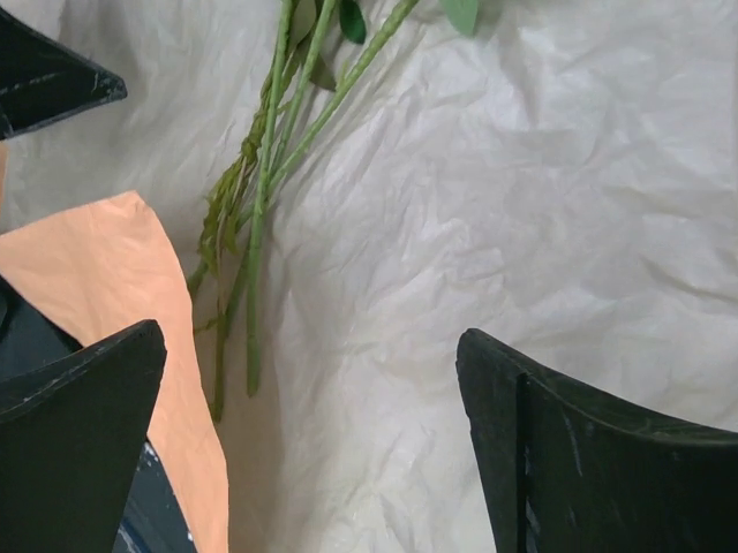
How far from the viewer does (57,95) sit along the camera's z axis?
0.907ft

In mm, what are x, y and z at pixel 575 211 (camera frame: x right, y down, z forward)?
(91, -29, 226)

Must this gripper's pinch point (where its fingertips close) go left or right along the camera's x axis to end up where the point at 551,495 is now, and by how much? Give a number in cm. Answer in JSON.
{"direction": "right", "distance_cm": 4.9}

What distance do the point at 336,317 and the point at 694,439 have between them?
0.214 metres

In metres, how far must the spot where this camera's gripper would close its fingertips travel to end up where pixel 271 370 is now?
0.149

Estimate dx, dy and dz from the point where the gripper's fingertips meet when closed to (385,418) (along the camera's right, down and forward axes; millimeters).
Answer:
(27, 57, 113)

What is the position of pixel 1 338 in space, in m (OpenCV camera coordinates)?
(-0.316, 0.053, 0.398)

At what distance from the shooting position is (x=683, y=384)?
21.1cm

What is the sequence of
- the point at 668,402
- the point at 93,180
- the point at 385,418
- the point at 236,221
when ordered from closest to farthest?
the point at 668,402, the point at 385,418, the point at 236,221, the point at 93,180

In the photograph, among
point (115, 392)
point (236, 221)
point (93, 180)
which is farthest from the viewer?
point (93, 180)

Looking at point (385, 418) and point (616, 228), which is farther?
point (385, 418)

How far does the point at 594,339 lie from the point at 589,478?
16.3cm

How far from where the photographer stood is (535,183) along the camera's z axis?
233mm

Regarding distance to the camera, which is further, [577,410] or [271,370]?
[271,370]

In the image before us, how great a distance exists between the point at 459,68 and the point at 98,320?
0.256 m

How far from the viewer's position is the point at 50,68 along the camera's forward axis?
0.883 ft

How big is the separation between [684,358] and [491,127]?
129 mm

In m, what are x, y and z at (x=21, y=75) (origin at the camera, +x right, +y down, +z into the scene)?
(-0.195, -0.113, 0.259)

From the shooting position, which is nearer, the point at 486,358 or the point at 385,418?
the point at 486,358

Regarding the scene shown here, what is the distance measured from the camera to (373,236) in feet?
0.855

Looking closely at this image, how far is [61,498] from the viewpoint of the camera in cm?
8.9

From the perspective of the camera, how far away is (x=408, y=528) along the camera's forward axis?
0.256 m

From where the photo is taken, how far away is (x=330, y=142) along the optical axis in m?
0.270

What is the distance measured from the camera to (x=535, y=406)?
0.303ft

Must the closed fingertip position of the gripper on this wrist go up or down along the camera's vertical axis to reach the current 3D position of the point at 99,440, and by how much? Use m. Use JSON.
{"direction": "down", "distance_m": 0.019}

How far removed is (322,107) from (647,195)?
0.164 meters

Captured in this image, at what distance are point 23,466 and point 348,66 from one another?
0.241m
